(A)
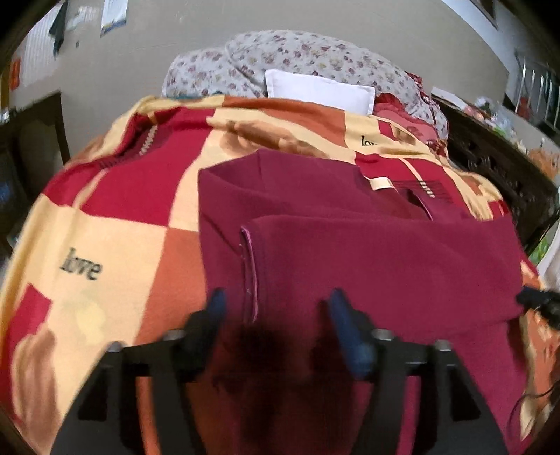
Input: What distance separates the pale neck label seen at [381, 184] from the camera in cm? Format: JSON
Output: {"answer_cm": 23.2}
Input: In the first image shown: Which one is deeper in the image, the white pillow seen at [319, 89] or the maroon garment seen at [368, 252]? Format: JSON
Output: {"answer": "white pillow"}
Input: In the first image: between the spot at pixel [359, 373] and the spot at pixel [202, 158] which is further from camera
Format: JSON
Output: {"answer": "spot at pixel [202, 158]"}
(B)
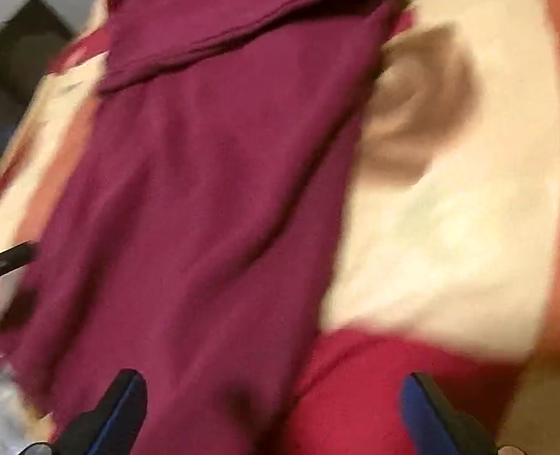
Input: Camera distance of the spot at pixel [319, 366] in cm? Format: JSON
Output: {"answer_cm": 16.3}
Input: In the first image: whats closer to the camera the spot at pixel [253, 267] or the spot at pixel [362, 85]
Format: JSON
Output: {"answer": "spot at pixel [253, 267]"}
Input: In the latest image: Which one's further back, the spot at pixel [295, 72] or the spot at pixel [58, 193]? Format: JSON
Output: {"answer": "spot at pixel [58, 193]"}
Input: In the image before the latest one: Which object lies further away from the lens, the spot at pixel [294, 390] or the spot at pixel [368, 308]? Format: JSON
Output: {"answer": "spot at pixel [368, 308]"}
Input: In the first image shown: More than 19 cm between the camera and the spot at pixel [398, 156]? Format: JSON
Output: {"answer": true}
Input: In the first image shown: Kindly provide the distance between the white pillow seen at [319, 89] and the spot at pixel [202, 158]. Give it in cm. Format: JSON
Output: {"answer_cm": 60.4}
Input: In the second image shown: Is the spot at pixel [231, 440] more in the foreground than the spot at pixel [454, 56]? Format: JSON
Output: {"answer": true}
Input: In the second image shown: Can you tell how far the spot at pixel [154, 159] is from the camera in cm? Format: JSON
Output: {"answer_cm": 29.6}
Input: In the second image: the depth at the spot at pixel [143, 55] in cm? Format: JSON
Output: {"answer_cm": 38.3}
